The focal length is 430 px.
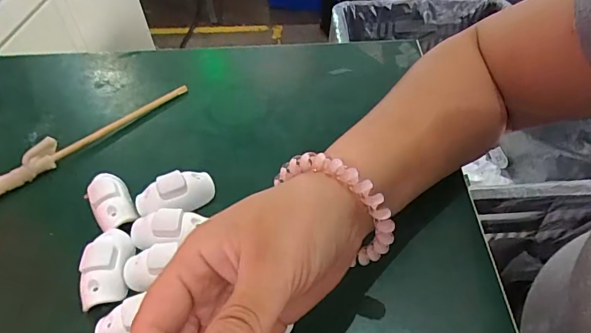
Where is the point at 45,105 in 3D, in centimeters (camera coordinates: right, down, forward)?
(-23.4, -5.8, 43.0)

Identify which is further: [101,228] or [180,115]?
[180,115]

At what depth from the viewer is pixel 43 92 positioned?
443 millimetres

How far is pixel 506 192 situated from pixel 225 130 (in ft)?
1.112

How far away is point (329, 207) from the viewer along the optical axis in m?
0.204

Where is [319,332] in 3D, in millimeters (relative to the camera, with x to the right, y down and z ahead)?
(15, 98, 258)

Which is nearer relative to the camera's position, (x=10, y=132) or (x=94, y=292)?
(x=94, y=292)

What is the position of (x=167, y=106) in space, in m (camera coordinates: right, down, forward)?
(-0.116, -0.055, 0.406)

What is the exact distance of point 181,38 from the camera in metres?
2.084

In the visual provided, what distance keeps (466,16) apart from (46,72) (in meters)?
0.759

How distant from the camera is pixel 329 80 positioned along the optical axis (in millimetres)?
424

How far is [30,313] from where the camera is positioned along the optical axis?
28.0cm

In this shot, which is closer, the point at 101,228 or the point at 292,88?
the point at 101,228

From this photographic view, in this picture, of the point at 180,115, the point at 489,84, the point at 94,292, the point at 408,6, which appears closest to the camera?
the point at 94,292

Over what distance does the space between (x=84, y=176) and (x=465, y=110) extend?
28.9 centimetres

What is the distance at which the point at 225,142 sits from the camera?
14.65 inches

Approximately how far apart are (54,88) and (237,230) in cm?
34.3

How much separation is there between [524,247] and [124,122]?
1.364ft

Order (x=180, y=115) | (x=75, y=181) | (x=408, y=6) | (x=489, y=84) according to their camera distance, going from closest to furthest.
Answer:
(x=489, y=84), (x=75, y=181), (x=180, y=115), (x=408, y=6)

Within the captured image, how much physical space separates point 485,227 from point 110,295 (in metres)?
0.448

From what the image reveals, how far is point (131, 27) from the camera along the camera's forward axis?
4.445ft

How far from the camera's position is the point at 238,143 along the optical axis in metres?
0.369

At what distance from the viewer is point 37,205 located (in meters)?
0.339
